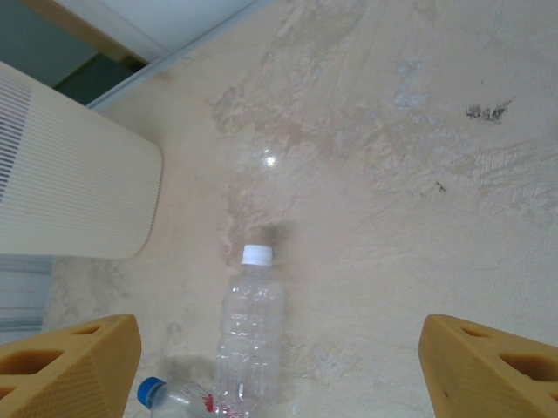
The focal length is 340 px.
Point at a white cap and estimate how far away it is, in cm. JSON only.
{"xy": [256, 254], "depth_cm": 34.7}
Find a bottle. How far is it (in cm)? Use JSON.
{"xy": [248, 350], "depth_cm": 33.2}
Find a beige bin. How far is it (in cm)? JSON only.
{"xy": [80, 178], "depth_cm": 43.6}
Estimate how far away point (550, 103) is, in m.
0.270
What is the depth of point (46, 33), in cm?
271.7
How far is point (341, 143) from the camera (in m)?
0.373
